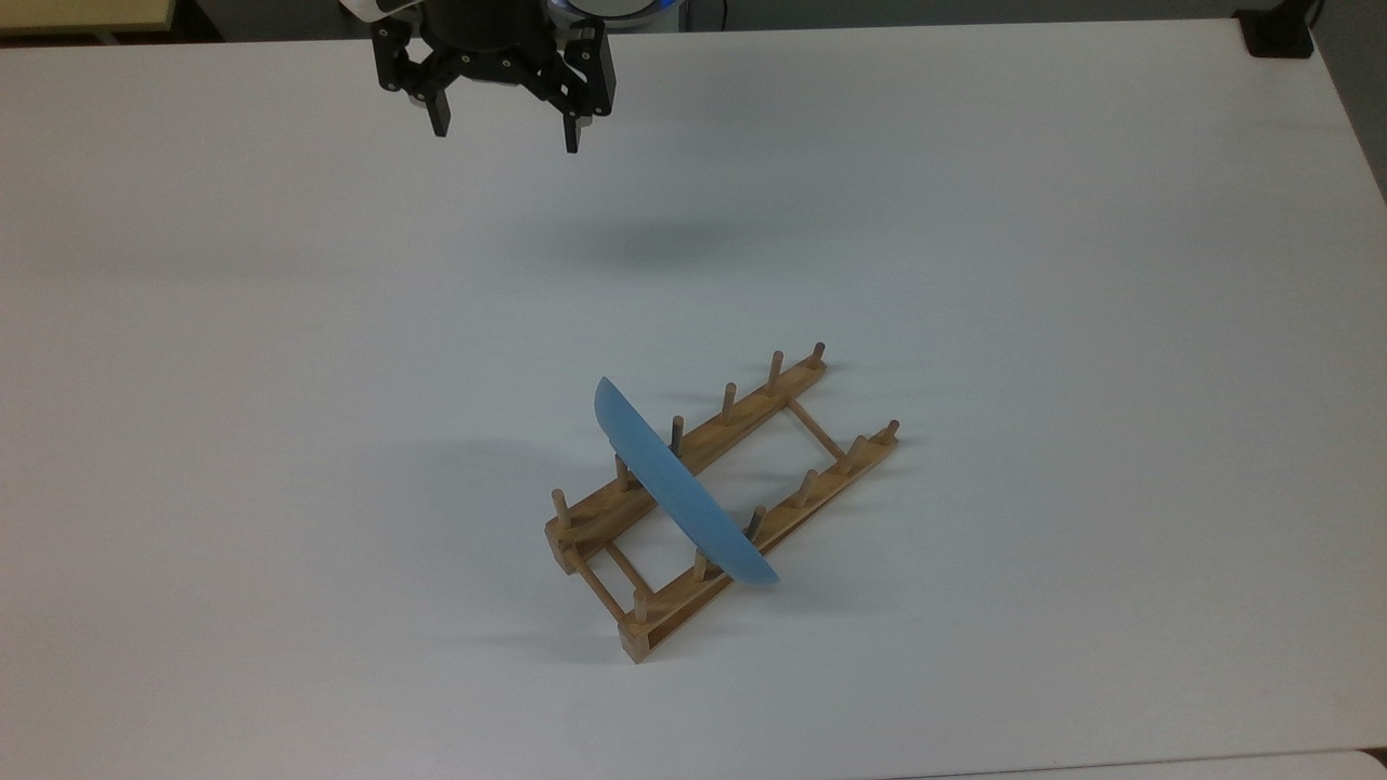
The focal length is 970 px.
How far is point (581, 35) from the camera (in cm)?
59.4
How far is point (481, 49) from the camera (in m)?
0.56
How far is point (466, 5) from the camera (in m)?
0.53
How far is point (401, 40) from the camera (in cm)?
60.2
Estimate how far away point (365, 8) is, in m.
0.48
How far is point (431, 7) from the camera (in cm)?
54.2
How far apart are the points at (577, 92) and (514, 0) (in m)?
0.10
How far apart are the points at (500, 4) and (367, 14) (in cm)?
7.8
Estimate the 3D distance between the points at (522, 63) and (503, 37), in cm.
4.5
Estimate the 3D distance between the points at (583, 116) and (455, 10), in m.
0.13
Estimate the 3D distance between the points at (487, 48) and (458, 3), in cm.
3.4
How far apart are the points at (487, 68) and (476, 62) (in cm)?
0.8
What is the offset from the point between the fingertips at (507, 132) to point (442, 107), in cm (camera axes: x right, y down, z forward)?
-4.2, -1.3, -1.6
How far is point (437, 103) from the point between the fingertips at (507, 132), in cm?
5.3
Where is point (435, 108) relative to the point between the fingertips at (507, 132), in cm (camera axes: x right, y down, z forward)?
-4.3, -0.8, -3.1
